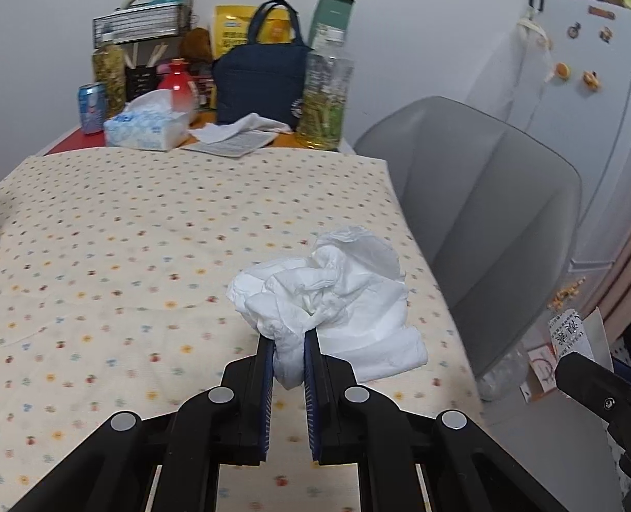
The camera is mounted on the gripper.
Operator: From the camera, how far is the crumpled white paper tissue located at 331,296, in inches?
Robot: 5 inches
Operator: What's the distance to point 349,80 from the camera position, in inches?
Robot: 20 inches
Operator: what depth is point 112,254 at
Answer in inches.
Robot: 11 inches
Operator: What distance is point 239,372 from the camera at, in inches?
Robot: 4 inches
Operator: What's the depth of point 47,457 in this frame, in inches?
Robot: 5 inches
